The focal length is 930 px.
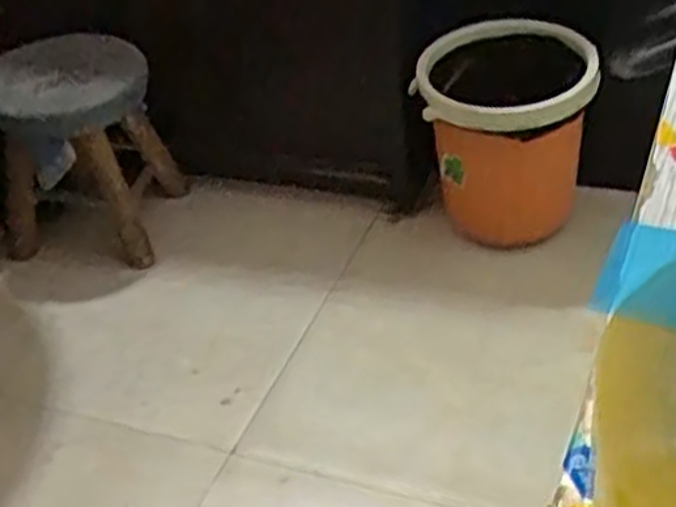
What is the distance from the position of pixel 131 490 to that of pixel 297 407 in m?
0.236

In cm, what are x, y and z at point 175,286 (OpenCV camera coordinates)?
(-25.6, 5.3, 148.1)

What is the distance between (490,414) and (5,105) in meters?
0.858

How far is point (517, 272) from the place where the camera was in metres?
1.498

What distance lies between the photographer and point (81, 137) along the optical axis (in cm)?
148.0

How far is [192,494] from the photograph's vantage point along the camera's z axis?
3.836ft

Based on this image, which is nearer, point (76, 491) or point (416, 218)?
point (76, 491)

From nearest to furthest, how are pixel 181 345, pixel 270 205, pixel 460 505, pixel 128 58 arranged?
pixel 460 505, pixel 181 345, pixel 128 58, pixel 270 205

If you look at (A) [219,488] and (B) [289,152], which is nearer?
(A) [219,488]

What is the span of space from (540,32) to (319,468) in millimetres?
781

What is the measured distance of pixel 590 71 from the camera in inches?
53.89

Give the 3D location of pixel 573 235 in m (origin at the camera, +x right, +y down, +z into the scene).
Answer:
(0.368, -0.028, 1.438)

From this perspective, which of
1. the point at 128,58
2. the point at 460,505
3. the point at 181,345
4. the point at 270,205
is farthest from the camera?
the point at 270,205

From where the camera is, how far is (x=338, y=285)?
145.4cm

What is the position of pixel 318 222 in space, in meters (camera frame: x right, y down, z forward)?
(-0.034, -0.054, 1.621)

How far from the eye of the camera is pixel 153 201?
1.670 metres

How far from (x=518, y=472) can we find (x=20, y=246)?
34.36 inches

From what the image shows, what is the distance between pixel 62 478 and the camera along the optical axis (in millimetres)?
1234

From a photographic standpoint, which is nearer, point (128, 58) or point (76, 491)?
point (76, 491)

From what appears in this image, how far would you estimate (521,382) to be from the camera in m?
1.260

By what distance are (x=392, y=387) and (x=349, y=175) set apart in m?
0.510

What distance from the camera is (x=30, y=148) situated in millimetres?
1452

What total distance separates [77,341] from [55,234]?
0.199m
